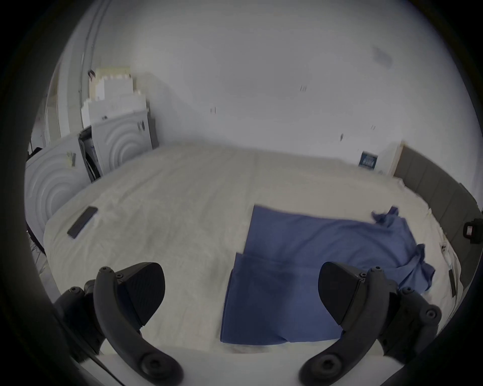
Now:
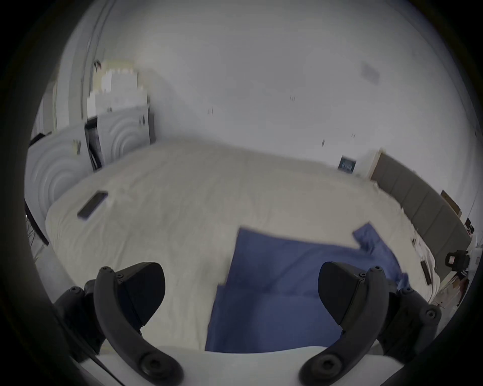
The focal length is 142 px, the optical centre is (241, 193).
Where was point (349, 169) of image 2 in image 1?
[371, 165]
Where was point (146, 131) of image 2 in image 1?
[147, 136]
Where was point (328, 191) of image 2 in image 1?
[354, 194]
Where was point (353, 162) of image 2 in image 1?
[375, 157]
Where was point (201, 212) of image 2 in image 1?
[194, 233]
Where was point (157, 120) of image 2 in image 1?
[159, 125]
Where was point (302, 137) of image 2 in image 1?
[317, 132]
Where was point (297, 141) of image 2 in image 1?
[313, 136]
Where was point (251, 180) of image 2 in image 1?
[261, 186]
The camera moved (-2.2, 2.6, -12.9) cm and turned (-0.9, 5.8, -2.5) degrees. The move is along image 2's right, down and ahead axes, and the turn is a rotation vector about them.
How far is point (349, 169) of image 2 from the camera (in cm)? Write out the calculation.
In image 1: (371, 165)
Lens distortion: too large to triangulate
Depth by eye ~ 108.7 cm
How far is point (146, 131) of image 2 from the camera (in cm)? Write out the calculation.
In image 1: (147, 136)
Lens distortion: too large to triangulate
Depth by eye ~ 104.4 cm
